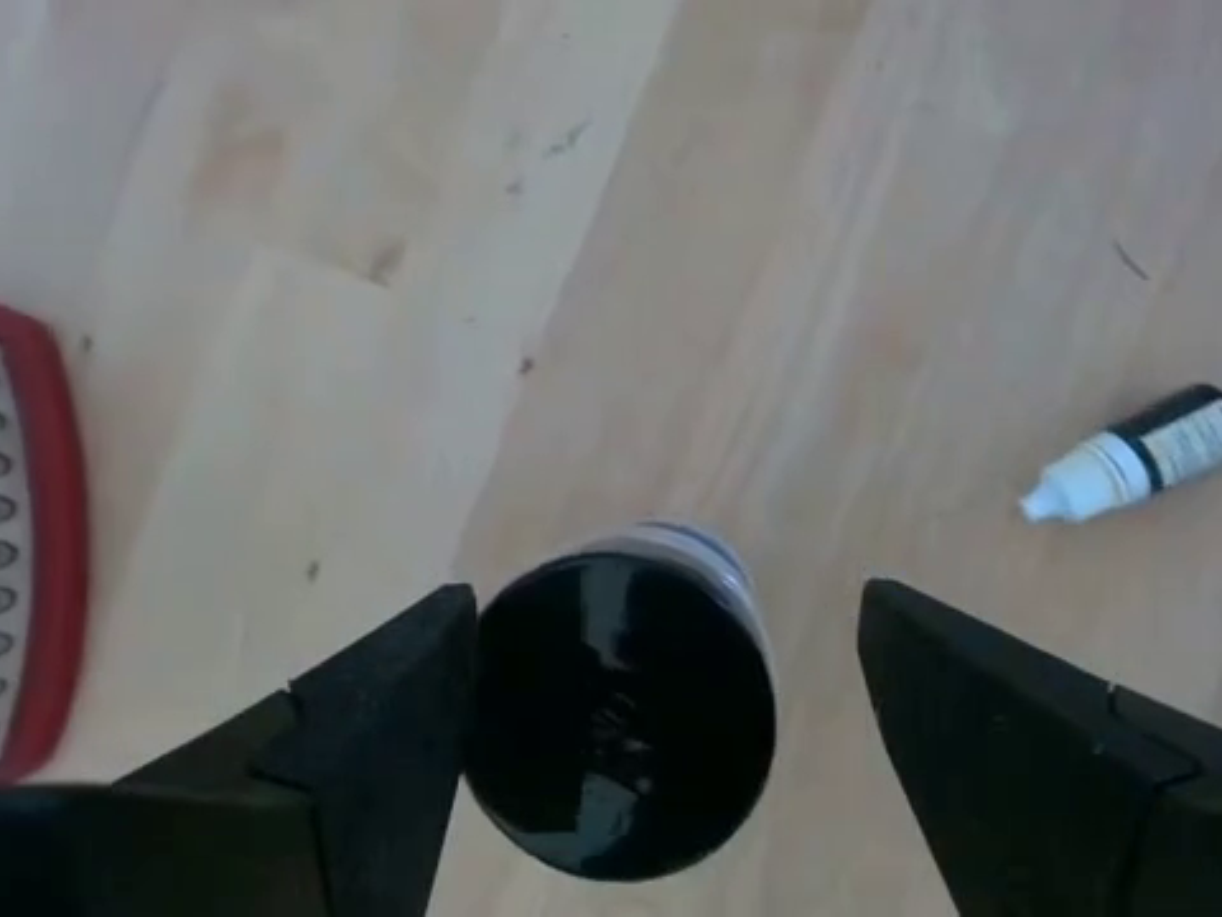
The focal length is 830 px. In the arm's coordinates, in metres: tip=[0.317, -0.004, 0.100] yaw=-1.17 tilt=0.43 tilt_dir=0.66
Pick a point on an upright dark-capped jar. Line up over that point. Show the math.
Upright dark-capped jar: pixel (619, 694)
Where the gripper would land: (665, 605)
Error right in the image ≈ -0.007 m
Error up in the image ≈ -0.012 m
Image right, in the arm's axes = (cos(yaw), sin(yaw)) = (cos(-1.17), sin(-1.17)) = (0.390, -0.921)
Image up, in the arm's axes = (-sin(yaw), cos(yaw)) = (0.921, 0.390)
Move = error right × image right + error up × image up = -0.007 × (0.390, -0.921) + (-0.012) × (0.921, 0.390) = (-0.014, 0.002) m
Goal = tip + move = (0.317, -0.004) + (-0.014, 0.002) = (0.303, -0.002) m
Distance to move = √((-0.014)² + 0.002²) = 0.014 m
Lined up to begin with (within 0.02 m)? 0.014 < 0.02, so yes
